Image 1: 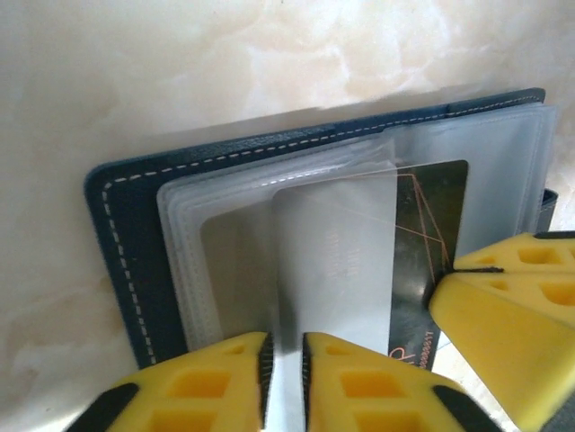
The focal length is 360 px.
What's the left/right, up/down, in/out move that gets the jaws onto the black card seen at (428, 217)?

4.0 cm right, 2.9 cm up and 1.9 cm forward to reach the black card seen at (428, 217).

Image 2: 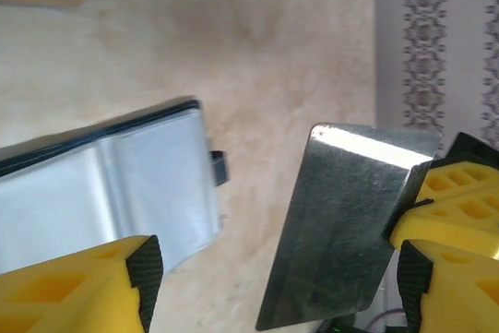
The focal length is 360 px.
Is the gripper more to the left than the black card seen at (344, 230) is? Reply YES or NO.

YES

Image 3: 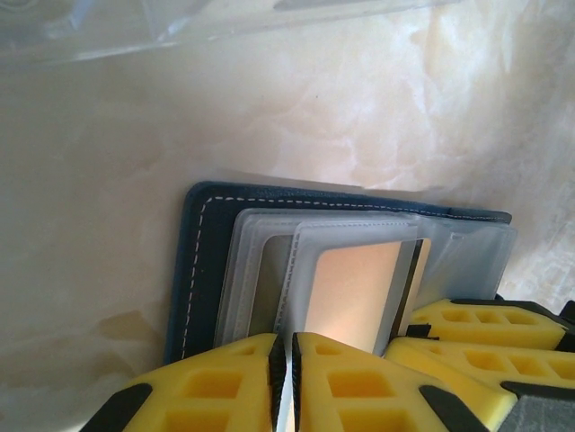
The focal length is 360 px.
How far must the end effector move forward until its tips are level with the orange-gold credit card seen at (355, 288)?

Still 1.6 cm.

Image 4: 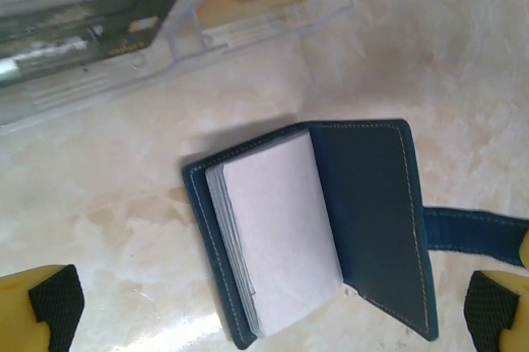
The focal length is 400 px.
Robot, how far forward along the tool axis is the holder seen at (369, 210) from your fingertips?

Still 9.3 cm.

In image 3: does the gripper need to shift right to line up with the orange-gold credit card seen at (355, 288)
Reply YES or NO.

YES

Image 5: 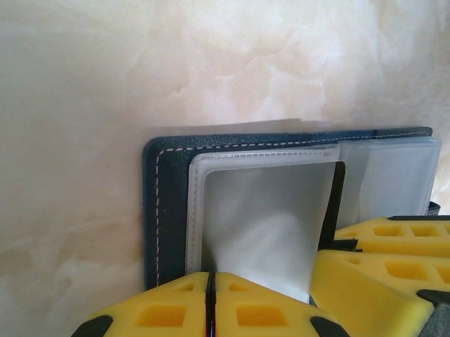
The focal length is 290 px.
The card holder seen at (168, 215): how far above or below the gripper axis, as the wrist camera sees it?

Shift 2.7 cm up to line up.

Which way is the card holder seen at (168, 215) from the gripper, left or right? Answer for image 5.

left

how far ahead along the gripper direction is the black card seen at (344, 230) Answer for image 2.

2.8 cm from the fingertips.

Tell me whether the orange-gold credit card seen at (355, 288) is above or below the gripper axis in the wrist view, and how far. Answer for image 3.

0.7 cm up relative to the gripper axis.

